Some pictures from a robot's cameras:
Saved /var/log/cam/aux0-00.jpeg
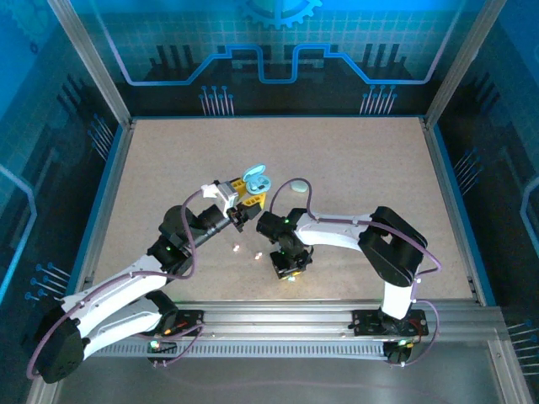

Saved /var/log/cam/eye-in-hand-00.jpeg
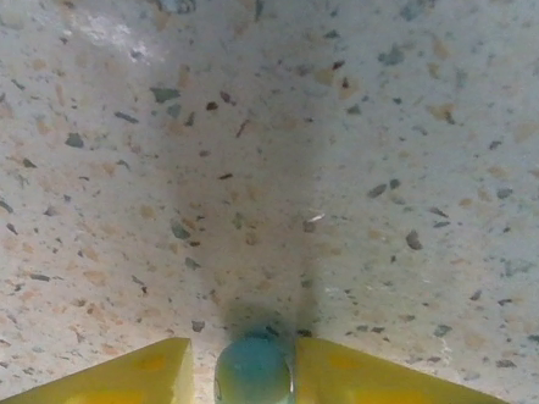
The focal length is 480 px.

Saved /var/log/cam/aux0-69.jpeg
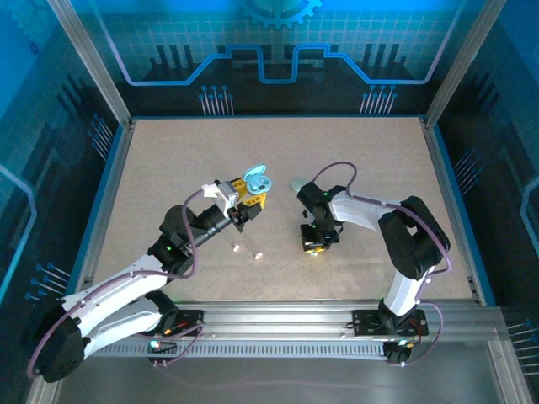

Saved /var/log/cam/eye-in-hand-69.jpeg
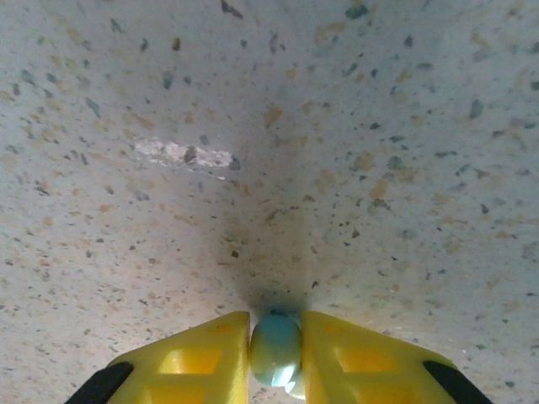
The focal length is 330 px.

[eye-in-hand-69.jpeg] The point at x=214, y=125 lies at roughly 0.067 m from the camera.
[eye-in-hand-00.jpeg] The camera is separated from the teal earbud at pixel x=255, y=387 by 0.090 m.
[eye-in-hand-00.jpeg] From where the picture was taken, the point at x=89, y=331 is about 0.101 m away.
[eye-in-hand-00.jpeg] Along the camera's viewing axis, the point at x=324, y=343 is 0.087 m out.
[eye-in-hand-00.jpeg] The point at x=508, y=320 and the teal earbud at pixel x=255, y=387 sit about 0.046 m from each other.
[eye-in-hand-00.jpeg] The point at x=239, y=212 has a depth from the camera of 0.078 m.
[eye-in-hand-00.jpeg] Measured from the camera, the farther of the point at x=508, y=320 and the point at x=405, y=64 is the point at x=508, y=320.
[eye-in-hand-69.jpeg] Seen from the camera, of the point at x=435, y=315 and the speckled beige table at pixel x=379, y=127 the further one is the point at x=435, y=315.
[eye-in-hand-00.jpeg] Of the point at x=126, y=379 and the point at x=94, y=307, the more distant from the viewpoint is the point at x=94, y=307.
